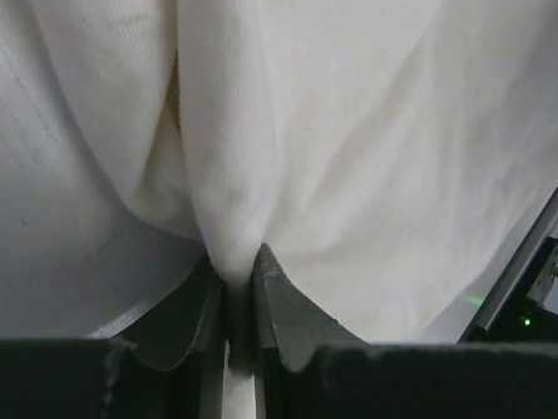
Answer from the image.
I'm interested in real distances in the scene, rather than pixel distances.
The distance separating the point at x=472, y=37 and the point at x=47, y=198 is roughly nineteen centimetres.
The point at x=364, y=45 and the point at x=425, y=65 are four centimetres apart.
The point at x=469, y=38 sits twenty-two centimetres from the camera.
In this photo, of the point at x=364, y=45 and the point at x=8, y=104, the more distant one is the point at x=364, y=45.
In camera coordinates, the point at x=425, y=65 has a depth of nineteen centimetres.
